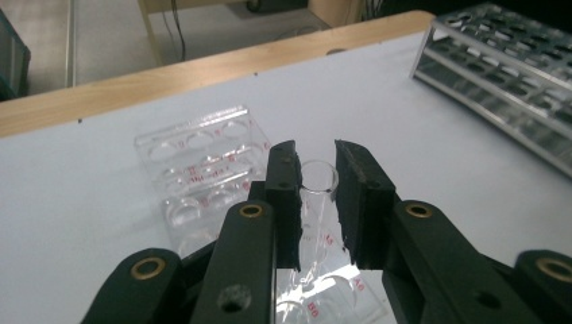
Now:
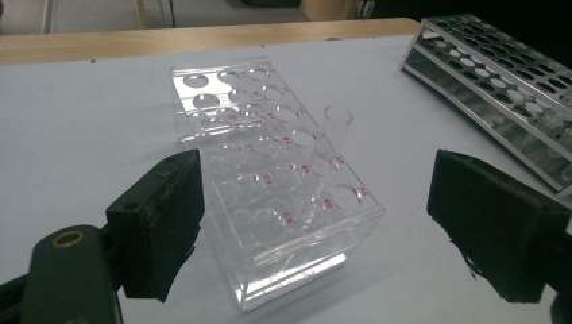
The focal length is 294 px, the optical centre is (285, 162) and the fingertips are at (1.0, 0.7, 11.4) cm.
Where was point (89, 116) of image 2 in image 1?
[73, 187]
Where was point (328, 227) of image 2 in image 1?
out of view
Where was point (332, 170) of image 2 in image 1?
[321, 255]
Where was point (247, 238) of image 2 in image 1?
out of view
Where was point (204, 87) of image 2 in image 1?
[172, 155]
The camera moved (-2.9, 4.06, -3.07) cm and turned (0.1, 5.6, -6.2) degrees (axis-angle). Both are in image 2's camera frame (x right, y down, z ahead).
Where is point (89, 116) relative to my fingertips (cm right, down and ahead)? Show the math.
In image 1: (73, 187)
Lens distortion: small
Corrected for the turn = (73, 187) rotated by (-0.1, -5.6, 6.2) degrees = (24, 163)
Shift in x = 24 − 89 = -65 px
Pixels from centre = 24 − 285 = -261 px
Depth = (focal length × move right − pixels from centre × move ahead) ÷ shift = (294 × (-2.9) − (-261) × (-3.07)) ÷ (-65) = (-852.6 − 801.27) ÷ (-65) = -1653.87 ÷ (-65) = 25.4 cm
Right of the camera ≈ -17.1 cm
Down from the camera ≈ -4.0 cm
Offset = (right, down, depth) − fingertips = (-17.1, -4.0, 25.4) − (1.0, 0.7, 11.4) = (-18.1, -4.7, 14.0) cm
Would the fingertips close on that exact spot? no
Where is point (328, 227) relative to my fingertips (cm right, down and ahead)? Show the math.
In image 1: out of view, so can't triangulate
Depth by eye ≈ 14.7 cm
Right of the camera = (x − centre x) × depth ÷ focal length = (328 − 285) × 14.7 ÷ 294 = 2.1 cm
Down from the camera = (y − centre y) × depth ÷ focal length = (227 − 162) × 14.7 ÷ 294 = 3.2 cm
Offset = (right, down, depth) − fingertips = (2.1, 3.2, 14.7) − (1.0, 0.7, 11.4) = (1.1, 2.5, 3.3) cm
Would the fingertips close on that exact spot? no
